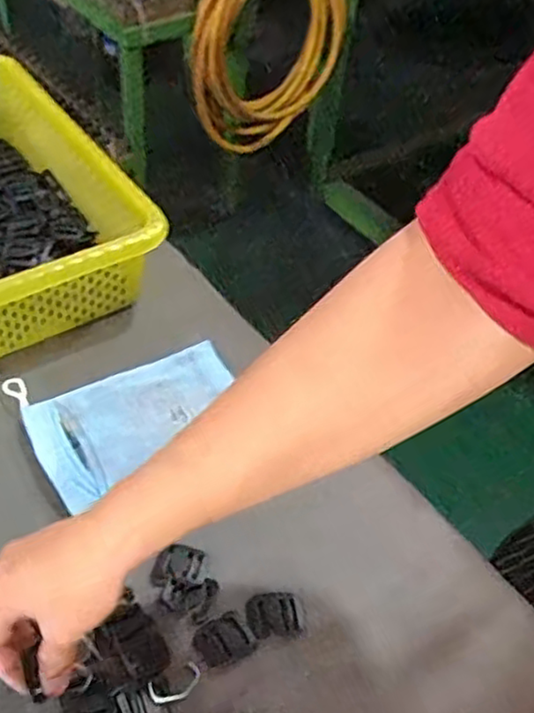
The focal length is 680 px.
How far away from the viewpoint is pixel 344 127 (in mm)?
1877

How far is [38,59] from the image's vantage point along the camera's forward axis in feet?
5.268

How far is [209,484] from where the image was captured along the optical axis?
32.1 cm

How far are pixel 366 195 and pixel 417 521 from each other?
65.67 inches

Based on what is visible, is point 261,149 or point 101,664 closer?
point 101,664

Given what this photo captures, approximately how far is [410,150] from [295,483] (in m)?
1.848

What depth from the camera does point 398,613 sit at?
45.0 cm

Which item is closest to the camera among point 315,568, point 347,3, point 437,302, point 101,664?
point 437,302

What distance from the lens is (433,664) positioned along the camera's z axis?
429 mm

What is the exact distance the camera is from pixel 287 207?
1.869 meters

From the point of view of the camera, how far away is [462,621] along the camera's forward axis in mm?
449

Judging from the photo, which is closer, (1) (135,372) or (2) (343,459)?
(2) (343,459)

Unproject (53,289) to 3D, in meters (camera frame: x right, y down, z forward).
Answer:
(-0.172, -0.052, 0.542)

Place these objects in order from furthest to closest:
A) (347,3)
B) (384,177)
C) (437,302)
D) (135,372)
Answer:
(384,177) → (347,3) → (135,372) → (437,302)

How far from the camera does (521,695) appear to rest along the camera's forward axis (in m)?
0.415

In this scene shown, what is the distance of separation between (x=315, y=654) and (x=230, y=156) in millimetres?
1415

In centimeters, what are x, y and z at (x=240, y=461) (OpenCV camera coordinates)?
(-1.3, 5.0, 32.0)

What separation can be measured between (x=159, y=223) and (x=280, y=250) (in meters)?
1.400

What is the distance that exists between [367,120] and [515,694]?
1699mm

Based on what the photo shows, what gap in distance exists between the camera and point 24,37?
1556mm

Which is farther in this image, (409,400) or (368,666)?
(368,666)

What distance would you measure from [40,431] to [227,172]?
1328 millimetres

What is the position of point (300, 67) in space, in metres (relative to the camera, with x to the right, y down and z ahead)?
(0.065, -0.610, 1.569)
